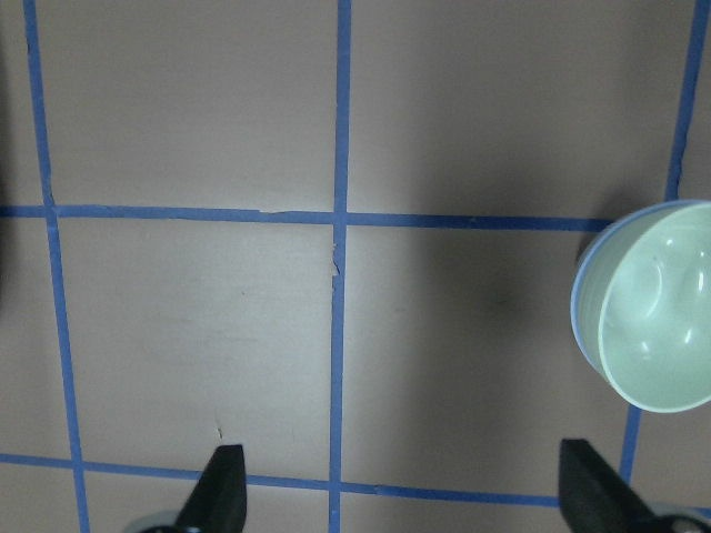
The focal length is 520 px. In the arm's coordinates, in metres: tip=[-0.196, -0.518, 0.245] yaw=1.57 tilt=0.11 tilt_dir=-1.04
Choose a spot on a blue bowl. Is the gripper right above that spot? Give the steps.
Blue bowl: pixel (581, 317)
Going straight down, the gripper lands at: (407, 286)
Gap right in the image: about 0.112 m
Gap up in the image: about -0.007 m
Image right, in the arm's axes = (cos(yaw), sin(yaw)) = (cos(1.57), sin(1.57)) = (0.001, 1.000)
Image up, in the arm's axes = (-sin(yaw), cos(yaw)) = (-1.000, 0.001)
Move = gap right * image right + gap up * image up = 0.112 * (0.001, 1.000) + (-0.007) * (-1.000, 0.001) = (0.007, 0.112) m
Target = tip + move = (-0.196, -0.518) + (0.007, 0.112) = (-0.189, -0.406) m
Length of the move = sqrt(0.007^2 + 0.112^2) = 0.112 m
Lined up (within 0.02 m)? 0.112 >= 0.02, so no
